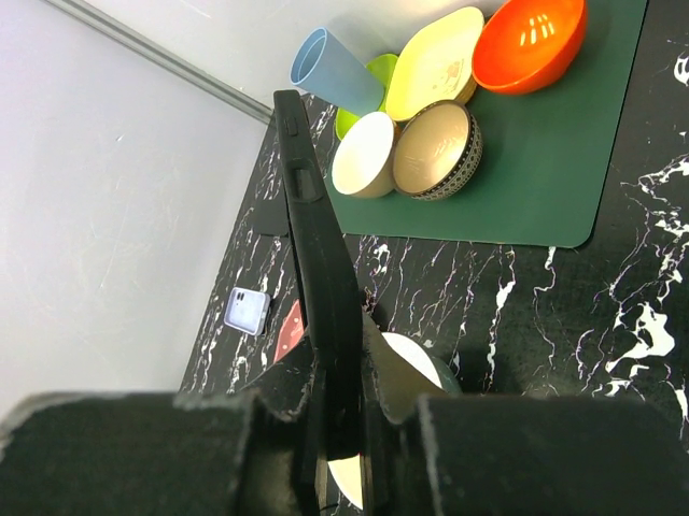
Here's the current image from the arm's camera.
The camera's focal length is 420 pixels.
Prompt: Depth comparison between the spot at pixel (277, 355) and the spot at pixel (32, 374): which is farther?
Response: The spot at pixel (32, 374) is further away.

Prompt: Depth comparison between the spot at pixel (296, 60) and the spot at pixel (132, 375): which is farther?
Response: The spot at pixel (132, 375) is further away.

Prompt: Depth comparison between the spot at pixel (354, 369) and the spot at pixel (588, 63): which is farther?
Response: The spot at pixel (588, 63) is further away.

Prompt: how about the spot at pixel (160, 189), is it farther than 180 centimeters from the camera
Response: No

